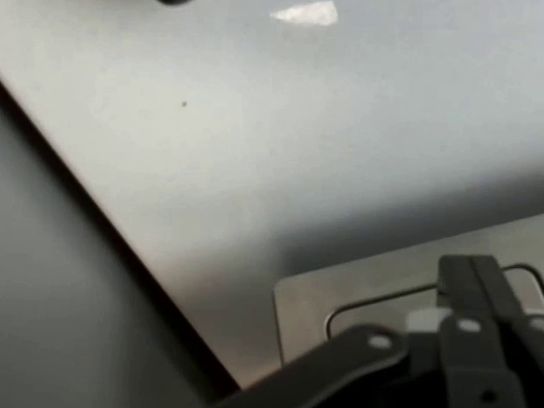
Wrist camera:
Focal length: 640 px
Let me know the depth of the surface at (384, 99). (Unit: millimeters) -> The surface at (384, 99) sits about 182 millimeters away.
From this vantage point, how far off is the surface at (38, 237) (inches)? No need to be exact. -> About 8 inches from the camera.
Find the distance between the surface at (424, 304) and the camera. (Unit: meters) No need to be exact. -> Maybe 0.19 meters.
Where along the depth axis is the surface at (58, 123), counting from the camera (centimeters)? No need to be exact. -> It's roughly 18 centimeters from the lens.
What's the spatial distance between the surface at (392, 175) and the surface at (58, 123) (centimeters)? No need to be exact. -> My estimate is 10 centimeters.
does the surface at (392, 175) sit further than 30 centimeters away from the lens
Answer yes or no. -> No.
